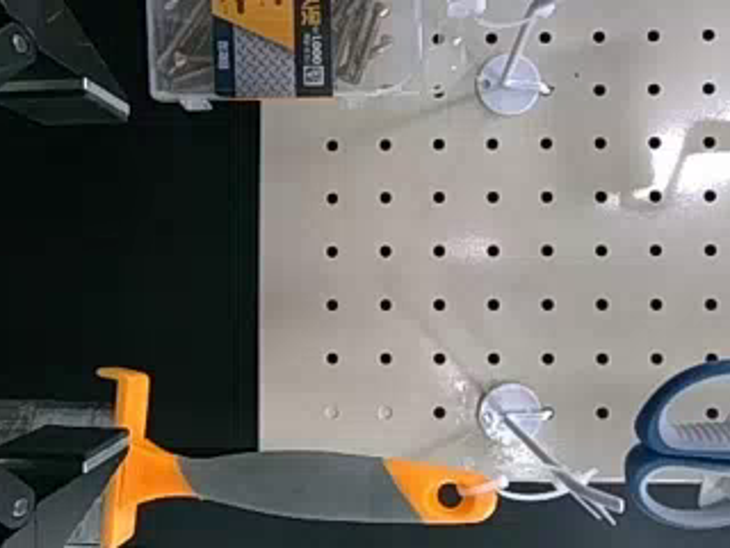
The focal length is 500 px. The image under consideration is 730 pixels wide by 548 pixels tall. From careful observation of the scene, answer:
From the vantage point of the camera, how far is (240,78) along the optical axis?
0.179m

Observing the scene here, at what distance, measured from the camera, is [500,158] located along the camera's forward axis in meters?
0.274

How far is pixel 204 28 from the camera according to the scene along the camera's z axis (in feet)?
0.586

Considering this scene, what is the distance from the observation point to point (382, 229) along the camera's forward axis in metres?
0.273

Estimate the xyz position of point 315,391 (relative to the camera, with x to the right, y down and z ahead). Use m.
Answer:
(-0.027, 0.064, 0.272)

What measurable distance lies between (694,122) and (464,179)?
0.133 meters

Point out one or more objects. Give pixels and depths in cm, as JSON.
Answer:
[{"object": "orange-and-grey handle", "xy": [297, 485], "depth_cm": 17.9}]

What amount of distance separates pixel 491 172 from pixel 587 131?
0.192 feet

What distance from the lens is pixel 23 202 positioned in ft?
0.917

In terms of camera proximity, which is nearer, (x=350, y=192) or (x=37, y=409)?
(x=37, y=409)

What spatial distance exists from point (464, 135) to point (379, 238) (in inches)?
2.89

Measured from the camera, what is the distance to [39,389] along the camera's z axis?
0.280m

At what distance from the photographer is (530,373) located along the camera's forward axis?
272mm

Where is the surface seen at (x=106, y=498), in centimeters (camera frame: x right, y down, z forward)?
(-9.6, 8.3, 18.0)

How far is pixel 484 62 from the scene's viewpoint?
27.5 centimetres

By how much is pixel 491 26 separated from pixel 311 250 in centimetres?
16.1

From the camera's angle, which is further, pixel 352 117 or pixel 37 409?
pixel 352 117

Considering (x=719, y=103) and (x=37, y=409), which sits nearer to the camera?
(x=37, y=409)
